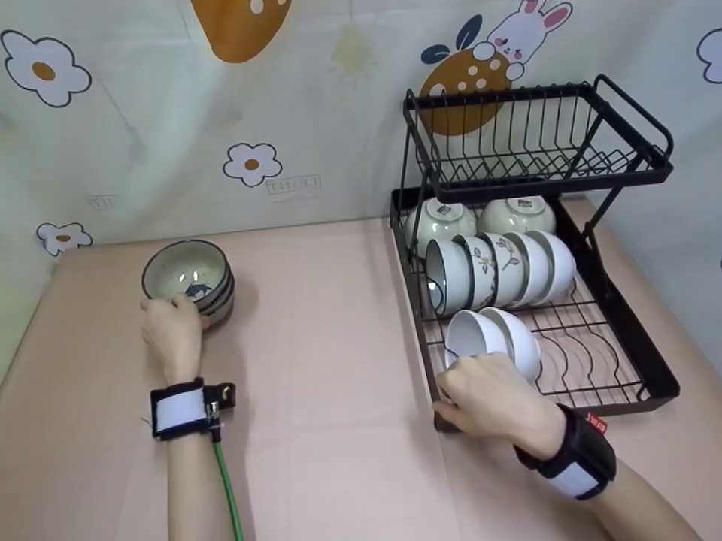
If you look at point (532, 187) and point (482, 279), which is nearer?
point (532, 187)

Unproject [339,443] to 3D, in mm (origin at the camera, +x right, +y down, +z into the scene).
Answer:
(-28, 218, 498)

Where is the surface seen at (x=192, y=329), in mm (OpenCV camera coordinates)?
(-199, 69, 456)

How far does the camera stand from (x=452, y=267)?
52.7 centimetres

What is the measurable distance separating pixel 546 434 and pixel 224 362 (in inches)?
16.77

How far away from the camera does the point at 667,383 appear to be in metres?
0.49

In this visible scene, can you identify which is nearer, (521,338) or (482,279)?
(521,338)

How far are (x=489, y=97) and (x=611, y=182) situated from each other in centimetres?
19.2

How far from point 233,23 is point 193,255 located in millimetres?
314

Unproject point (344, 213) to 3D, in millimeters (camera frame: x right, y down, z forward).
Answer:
(-31, -106, 729)

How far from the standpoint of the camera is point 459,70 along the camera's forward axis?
0.53 m

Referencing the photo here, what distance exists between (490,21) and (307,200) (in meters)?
0.37

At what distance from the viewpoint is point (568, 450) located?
0.34 meters

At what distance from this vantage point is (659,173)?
0.44 m

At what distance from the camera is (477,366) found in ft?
1.28

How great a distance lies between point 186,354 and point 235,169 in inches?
11.78

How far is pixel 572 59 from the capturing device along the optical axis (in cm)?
54.8

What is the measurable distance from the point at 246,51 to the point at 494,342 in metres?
0.43

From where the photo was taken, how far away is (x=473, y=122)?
0.65 m

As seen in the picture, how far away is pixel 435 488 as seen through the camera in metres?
0.47
